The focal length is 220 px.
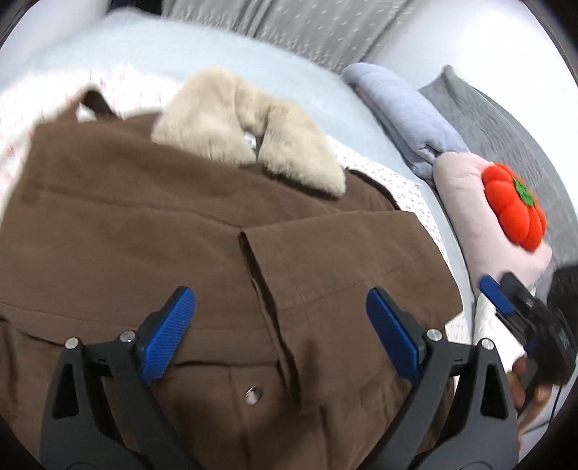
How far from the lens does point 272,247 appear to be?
0.601 feet

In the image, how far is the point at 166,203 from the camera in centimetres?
16.9

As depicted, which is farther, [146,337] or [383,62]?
[383,62]

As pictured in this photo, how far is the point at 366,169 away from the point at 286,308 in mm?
397

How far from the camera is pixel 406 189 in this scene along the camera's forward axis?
0.523m

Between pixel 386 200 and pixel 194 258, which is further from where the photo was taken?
pixel 386 200

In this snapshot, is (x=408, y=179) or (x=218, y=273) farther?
(x=408, y=179)

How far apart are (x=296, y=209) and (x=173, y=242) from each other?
0.127m

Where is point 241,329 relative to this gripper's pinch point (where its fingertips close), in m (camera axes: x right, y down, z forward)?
(-0.027, 0.036, 0.013)

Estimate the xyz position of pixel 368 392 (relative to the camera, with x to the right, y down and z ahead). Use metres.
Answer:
(0.082, 0.152, 0.154)

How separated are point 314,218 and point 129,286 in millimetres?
174

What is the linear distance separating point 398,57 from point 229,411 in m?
2.547

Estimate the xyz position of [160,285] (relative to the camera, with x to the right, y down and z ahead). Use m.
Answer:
(-0.083, 0.039, 0.135)

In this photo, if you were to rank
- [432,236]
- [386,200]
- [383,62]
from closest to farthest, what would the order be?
[386,200] → [432,236] → [383,62]

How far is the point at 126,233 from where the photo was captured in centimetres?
14.0

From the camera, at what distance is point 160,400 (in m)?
0.097

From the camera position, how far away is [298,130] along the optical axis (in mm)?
276

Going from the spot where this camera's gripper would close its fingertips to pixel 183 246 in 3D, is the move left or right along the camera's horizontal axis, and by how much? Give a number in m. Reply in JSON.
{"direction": "left", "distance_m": 0.074}

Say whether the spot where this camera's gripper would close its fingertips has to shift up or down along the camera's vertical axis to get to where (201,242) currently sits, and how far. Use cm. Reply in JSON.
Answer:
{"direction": "up", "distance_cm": 2.4}

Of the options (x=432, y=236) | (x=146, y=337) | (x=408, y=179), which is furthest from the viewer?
(x=408, y=179)

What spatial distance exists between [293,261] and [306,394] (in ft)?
0.356

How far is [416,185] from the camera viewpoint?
583 mm

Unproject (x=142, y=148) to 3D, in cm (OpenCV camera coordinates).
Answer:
(-13.2, -7.7, 17.2)

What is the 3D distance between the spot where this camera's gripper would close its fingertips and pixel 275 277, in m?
0.039

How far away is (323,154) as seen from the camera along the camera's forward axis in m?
0.274

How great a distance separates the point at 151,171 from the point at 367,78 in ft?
3.732

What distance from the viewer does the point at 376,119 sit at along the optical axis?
831mm
